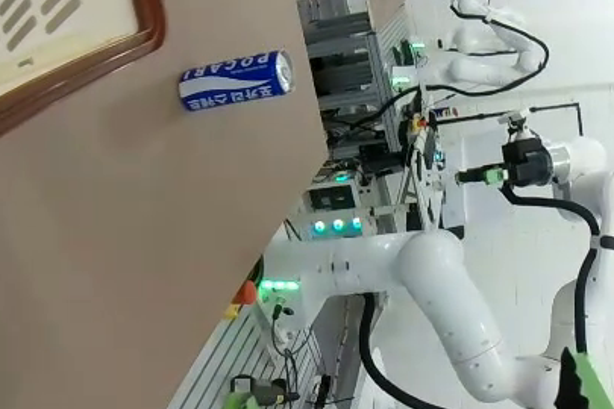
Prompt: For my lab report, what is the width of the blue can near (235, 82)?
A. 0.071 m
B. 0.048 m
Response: B. 0.048 m

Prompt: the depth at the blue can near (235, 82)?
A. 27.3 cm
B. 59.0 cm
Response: B. 59.0 cm

